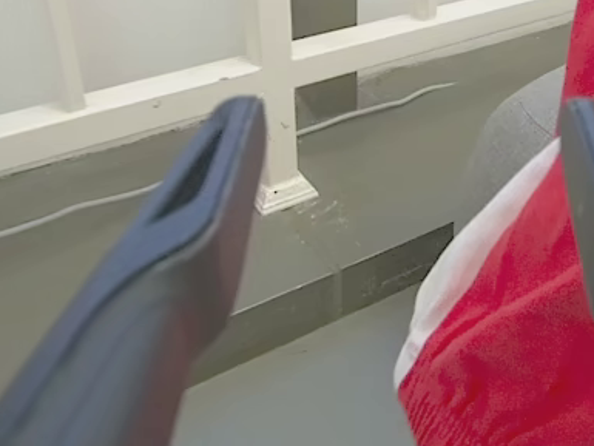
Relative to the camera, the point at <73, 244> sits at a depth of 88.9 cm.
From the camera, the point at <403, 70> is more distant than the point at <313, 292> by 32.3 cm.
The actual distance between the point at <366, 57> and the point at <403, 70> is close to 31.2 cm.
